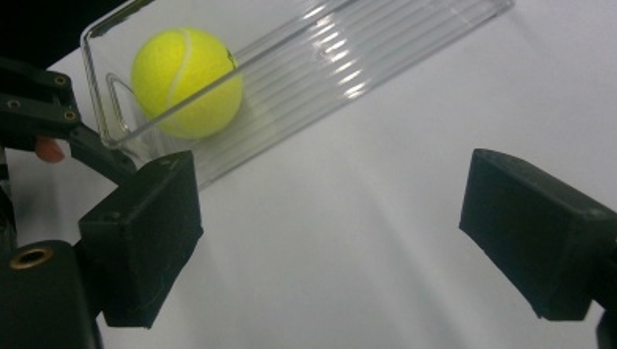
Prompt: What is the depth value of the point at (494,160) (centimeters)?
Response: 8.8 cm

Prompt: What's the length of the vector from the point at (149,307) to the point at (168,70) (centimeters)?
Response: 15.6 cm

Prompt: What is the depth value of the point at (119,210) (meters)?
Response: 0.068 m

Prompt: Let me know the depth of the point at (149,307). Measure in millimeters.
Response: 71 mm

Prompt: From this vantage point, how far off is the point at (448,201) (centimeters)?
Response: 18.8 cm

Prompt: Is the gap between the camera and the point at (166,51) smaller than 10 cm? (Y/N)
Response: N

